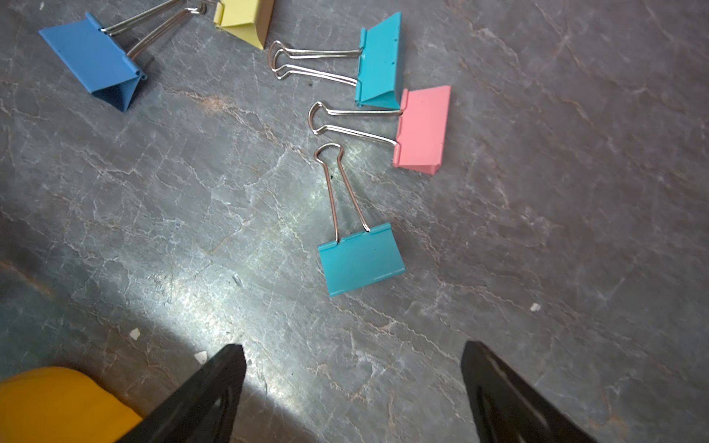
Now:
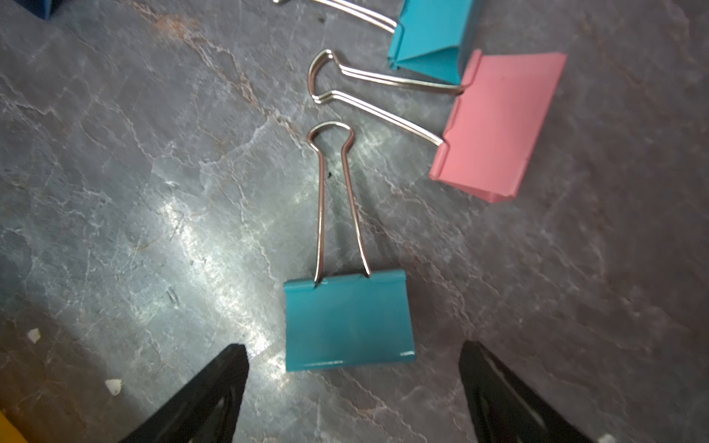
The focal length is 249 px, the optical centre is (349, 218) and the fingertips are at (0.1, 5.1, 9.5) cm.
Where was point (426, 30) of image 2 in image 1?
[374, 82]
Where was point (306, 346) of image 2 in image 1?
[339, 279]
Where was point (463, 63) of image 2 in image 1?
[399, 97]
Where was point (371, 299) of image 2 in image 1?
[373, 243]
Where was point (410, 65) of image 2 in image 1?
[369, 103]
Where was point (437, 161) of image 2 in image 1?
[396, 155]
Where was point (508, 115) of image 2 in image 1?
[428, 121]
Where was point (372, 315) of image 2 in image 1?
[375, 252]
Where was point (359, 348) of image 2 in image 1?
[371, 274]
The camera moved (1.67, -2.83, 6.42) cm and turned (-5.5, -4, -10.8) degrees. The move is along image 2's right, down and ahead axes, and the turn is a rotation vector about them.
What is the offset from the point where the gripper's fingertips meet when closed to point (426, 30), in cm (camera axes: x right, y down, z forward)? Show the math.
Match in image 1: (374, 82)
Lens distortion: small, but non-square pixels can throw off triangulation
Estimated depth ≈ 10.0 cm
Right of the camera ≈ 3.1 cm
Down from the camera ≈ -7.1 cm
From the fingertips = (right, down, depth) - fingertips = (3.1, -7.1, 10.0) - (0.1, 5.1, 9.5) = (3.0, -12.2, 0.5) cm
Between the fingers? no
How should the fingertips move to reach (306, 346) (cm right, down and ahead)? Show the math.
Match in image 1: (339, 279)
Lens distortion: small
Corrected for the turn = (339, 279) rotated by (5.5, 4, 10.8) degrees = (348, 253)
Shift in y = 253 - 346 = -93 px
Pixels from centre = 253 - 218 = 35 px
Depth = (focal length · move down - pixels from centre · move ahead) / shift = (249 · (-2.83) - 35 · 6.42) / (-93) = (-704.67 - 224.7) / (-93) = -929.37 / (-93) = 10.0 cm
Right of the camera ≈ -1.7 cm
Down from the camera ≈ 4.8 cm
From the fingertips = (right, down, depth) - fingertips = (-1.7, 4.8, 10.0) - (0.1, 5.1, 9.5) = (-1.8, -0.3, 0.5) cm
Between the fingers? maybe
